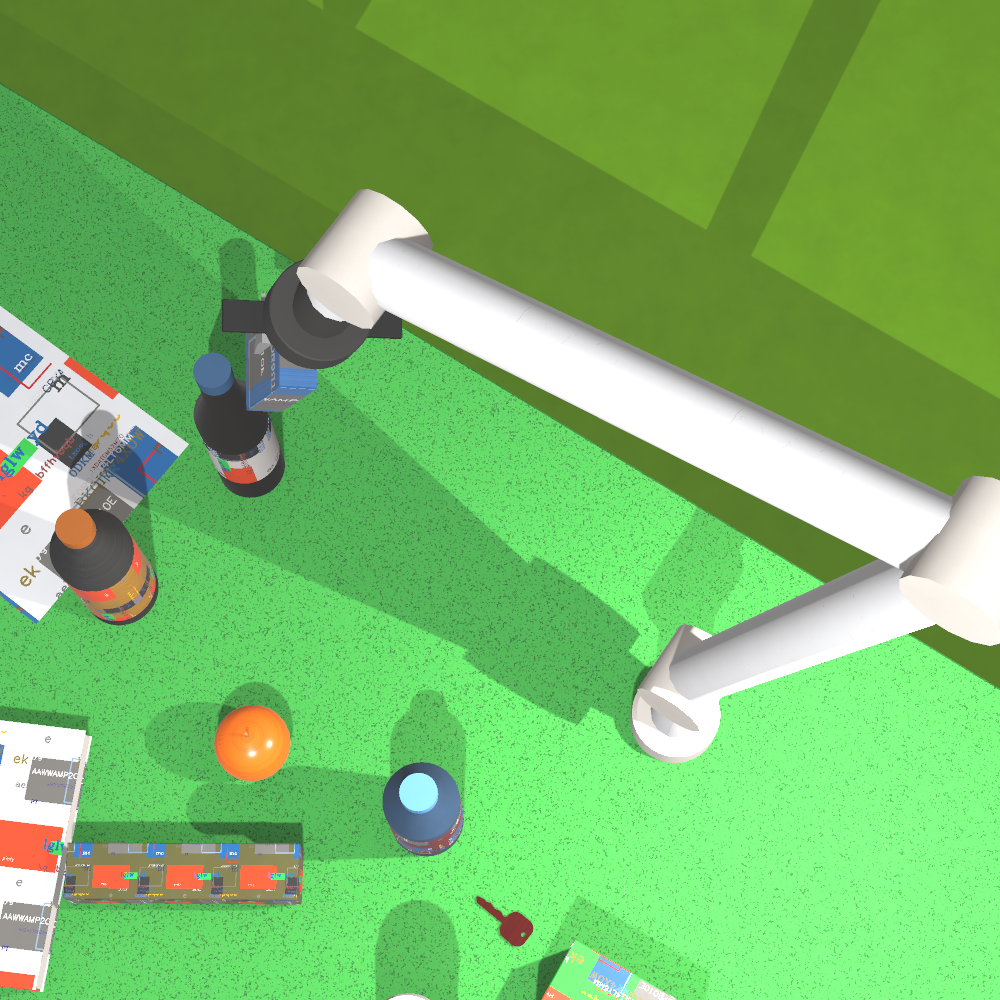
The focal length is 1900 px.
(1) Can you tell how far the spot at (107, 570) is from the camera in metres? Digits only.
Solution: 1.54
(2) Distance of the bottle located at (423, 808) from the lens in metres? Digits only.
Solution: 1.48
(3) Estimate depth: the box located at (184, 873). Report lengths in metres. Digits only.
Solution: 1.57
(4) For this image, is the camera closer to the spot at (266, 56) or not, when compared with the key located at (510, 924)? (yes/no)
Solution: No
(5) how far away is the spot at (426, 841) from the box located at (184, 873)
Report lengths in metres. Digits only.
Solution: 0.21
(6) how much further back is the spot at (165, 260) compared to the spot at (426, 841)
Report lengths in metres. Digits only.
Solution: 0.26
